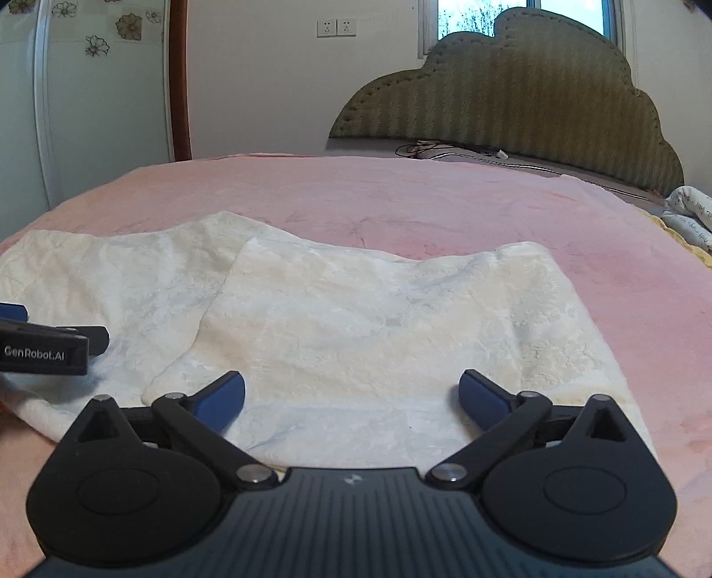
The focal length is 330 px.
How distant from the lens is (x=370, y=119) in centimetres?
132.7

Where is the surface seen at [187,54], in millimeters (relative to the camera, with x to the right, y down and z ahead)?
(-874, -1274, 1214)

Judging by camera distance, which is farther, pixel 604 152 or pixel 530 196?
pixel 604 152

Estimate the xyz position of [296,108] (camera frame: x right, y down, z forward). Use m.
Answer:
(-0.278, -0.899, 1.363)

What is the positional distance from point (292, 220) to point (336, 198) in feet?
0.318

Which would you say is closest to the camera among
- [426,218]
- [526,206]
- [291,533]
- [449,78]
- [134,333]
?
[291,533]

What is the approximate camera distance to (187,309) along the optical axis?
22.6 cm

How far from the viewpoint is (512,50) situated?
1045 millimetres

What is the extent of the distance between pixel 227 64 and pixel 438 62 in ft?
3.293

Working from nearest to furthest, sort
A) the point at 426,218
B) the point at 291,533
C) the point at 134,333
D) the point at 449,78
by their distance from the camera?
1. the point at 291,533
2. the point at 134,333
3. the point at 426,218
4. the point at 449,78

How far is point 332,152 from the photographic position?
1.461 m

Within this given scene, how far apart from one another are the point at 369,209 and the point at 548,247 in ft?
0.734

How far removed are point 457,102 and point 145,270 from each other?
1.428 meters

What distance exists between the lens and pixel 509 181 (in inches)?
23.46

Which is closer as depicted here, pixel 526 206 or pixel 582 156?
pixel 526 206

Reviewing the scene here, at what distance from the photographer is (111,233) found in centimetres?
35.5

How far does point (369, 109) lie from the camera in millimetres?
1304

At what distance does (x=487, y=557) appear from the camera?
36mm

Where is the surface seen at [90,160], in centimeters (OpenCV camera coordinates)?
(-100.8, -53.3, 88.2)

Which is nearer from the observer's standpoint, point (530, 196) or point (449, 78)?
point (530, 196)

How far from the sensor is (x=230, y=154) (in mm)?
1516

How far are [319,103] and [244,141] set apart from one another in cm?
42.4

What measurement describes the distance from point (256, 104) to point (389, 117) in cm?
64.3
